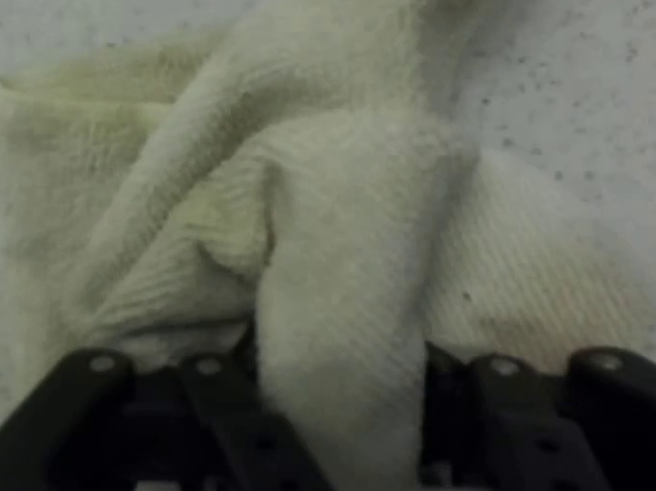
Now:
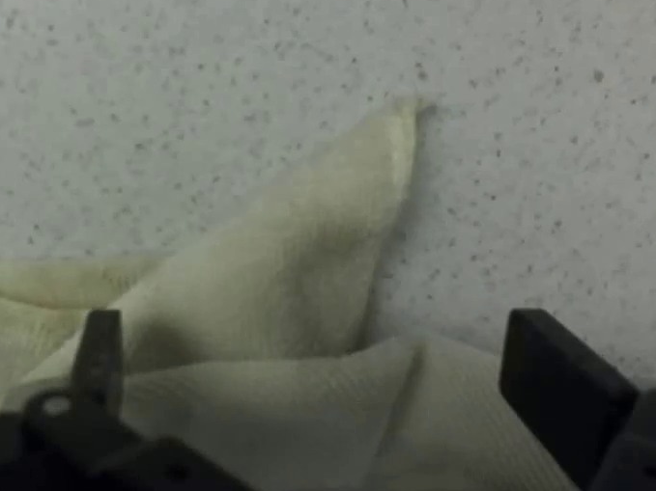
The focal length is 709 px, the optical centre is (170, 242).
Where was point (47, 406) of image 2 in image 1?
on the gripper
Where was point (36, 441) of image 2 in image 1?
on the gripper
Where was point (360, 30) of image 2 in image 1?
out of view
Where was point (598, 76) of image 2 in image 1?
out of view
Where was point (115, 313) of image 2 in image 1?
on the gripper
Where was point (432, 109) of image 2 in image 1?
out of view
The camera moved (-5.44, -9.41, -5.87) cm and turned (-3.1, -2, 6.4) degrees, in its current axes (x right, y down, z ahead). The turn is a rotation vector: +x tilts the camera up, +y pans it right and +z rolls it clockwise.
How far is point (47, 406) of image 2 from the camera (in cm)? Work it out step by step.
In image 1: it moves with the camera, so can't triangulate
Depth by eye ≈ 11.4 cm
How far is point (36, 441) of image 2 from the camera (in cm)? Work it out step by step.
In image 1: it moves with the camera, so can't triangulate
Depth by eye ≈ 11.0 cm
